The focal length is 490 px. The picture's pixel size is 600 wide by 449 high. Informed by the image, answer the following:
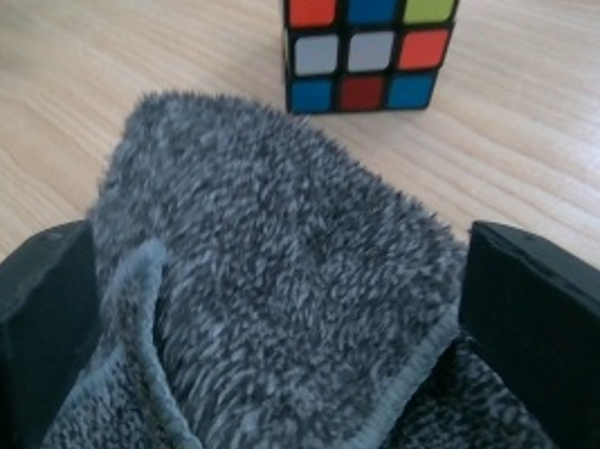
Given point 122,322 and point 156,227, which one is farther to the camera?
point 156,227

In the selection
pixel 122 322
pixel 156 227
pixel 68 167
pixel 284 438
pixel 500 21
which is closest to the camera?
pixel 284 438

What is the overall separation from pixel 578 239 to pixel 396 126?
0.235ft

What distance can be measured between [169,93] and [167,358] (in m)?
0.118

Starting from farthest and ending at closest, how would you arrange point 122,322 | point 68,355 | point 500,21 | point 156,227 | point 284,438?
point 500,21
point 156,227
point 122,322
point 284,438
point 68,355

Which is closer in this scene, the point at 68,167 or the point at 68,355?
the point at 68,355

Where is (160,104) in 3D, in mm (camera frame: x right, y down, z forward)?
(-56, -48, 190)

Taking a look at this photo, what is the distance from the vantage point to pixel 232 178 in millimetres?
167

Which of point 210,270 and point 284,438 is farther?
point 210,270

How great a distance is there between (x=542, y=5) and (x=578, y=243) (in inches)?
5.37

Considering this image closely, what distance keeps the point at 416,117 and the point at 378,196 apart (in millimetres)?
49

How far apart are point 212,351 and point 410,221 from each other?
7.3 cm

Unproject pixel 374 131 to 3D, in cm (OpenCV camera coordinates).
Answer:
(2.8, -3.6, 19.2)

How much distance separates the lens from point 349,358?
120mm

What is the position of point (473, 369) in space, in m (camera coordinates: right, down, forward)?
(0.037, 0.031, 0.112)

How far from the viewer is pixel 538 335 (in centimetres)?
8.0

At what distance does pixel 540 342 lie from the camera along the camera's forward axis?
0.262 ft

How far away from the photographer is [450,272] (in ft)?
0.443

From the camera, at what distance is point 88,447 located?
3.95 inches

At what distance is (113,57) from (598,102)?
205mm

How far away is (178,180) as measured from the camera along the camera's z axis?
0.545 feet

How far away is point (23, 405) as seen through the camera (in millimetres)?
62

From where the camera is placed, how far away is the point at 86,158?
0.182 meters
